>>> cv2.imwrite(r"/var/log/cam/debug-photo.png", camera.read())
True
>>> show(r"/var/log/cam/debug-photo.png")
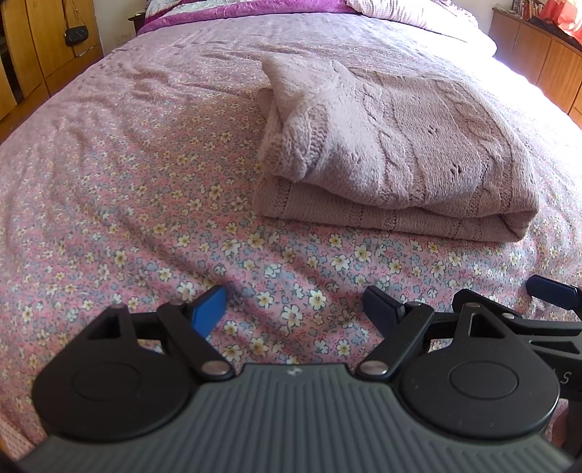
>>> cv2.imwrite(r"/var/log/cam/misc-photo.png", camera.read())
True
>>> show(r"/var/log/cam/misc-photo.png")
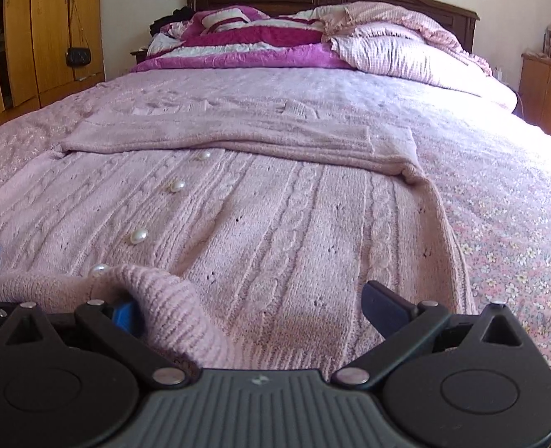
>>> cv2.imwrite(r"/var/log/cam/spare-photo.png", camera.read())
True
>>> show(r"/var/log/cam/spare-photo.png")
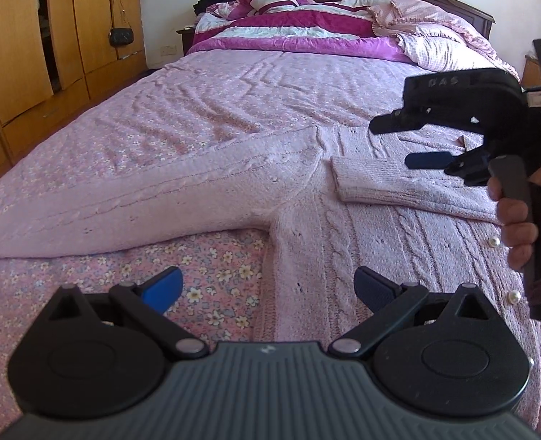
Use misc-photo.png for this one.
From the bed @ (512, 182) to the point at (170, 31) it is 2257 mm.
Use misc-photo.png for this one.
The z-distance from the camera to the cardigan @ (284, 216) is 245 mm.
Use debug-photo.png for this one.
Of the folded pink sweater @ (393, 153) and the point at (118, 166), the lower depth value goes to the folded pink sweater @ (393, 153).
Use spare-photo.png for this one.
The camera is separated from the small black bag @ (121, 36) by 1634 mm.
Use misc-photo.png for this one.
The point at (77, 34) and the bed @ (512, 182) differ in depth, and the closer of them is the bed @ (512, 182).
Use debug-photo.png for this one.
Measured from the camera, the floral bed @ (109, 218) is 175 mm away.
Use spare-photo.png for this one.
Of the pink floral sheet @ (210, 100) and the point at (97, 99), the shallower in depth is the pink floral sheet @ (210, 100).
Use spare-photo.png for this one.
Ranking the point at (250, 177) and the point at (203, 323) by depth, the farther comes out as the point at (250, 177).
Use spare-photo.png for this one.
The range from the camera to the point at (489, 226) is 230 mm.
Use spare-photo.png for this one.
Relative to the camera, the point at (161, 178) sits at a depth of 294 mm.
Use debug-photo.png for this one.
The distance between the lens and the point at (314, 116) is 126 mm.
